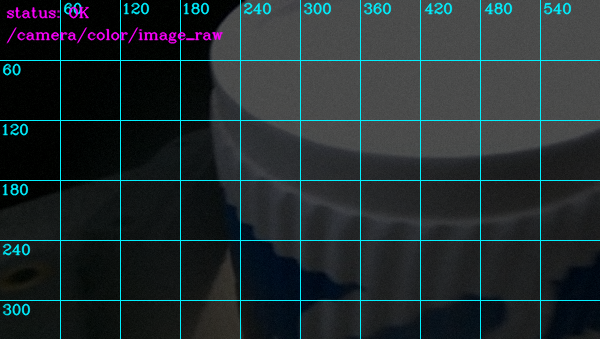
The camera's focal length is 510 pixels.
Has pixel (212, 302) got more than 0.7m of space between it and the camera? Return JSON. {"answer": false}
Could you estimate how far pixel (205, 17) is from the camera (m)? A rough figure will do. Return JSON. {"answer_m": 1.2}
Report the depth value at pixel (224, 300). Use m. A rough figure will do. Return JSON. {"answer_m": 0.5}
